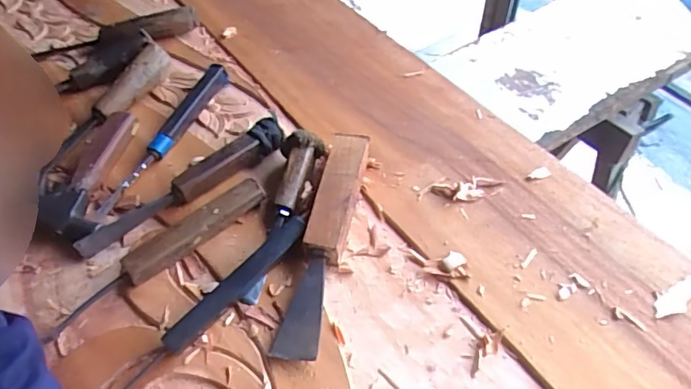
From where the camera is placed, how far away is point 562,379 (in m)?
0.38

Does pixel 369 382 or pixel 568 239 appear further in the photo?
pixel 568 239

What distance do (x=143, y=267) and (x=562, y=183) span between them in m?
0.40

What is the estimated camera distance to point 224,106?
58.9 cm

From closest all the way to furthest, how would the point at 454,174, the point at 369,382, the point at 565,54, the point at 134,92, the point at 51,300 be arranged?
1. the point at 369,382
2. the point at 51,300
3. the point at 454,174
4. the point at 134,92
5. the point at 565,54

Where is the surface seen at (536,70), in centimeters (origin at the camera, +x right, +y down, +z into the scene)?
(24.0, -15.6, 63.3)

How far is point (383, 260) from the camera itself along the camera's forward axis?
0.45m

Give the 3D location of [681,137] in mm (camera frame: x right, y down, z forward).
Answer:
(1122, -192, 1686)

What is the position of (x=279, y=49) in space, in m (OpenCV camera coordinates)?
(-0.086, -0.188, 0.653)

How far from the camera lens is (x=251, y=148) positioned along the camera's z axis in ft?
1.68

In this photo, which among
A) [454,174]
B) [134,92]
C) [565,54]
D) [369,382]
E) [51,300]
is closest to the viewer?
[369,382]

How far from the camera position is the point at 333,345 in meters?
0.40

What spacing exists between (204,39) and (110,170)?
237mm

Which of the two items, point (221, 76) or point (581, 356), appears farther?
point (221, 76)

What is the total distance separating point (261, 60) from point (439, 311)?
39.2cm

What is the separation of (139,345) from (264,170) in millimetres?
211

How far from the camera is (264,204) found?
0.49 meters

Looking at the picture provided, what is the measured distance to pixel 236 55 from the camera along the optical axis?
65.2cm

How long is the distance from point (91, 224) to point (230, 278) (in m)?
0.15

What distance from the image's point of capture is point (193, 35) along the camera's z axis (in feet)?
2.19

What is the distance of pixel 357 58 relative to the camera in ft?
2.04

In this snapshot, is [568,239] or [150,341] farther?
[568,239]

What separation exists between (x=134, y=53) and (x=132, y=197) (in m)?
0.20
